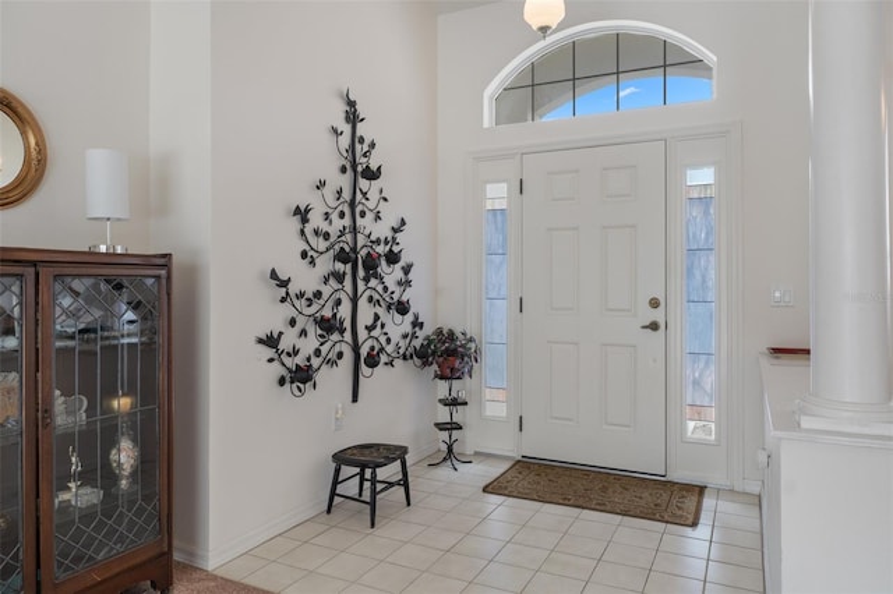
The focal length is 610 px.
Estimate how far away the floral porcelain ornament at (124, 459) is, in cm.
230.3
